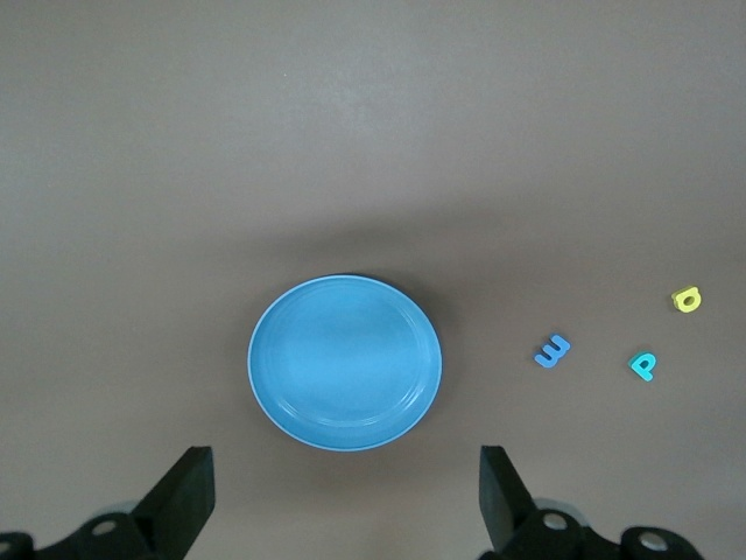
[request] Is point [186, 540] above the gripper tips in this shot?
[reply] No.
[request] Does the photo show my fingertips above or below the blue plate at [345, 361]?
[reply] The fingertips appear below the blue plate at [345, 361] in the photo.
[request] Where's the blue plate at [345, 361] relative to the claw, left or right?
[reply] Hmm, left.
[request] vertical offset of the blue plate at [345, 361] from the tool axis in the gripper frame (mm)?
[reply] You'd move 46 millimetres down.
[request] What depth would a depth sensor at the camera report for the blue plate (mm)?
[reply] Close to 480 millimetres.
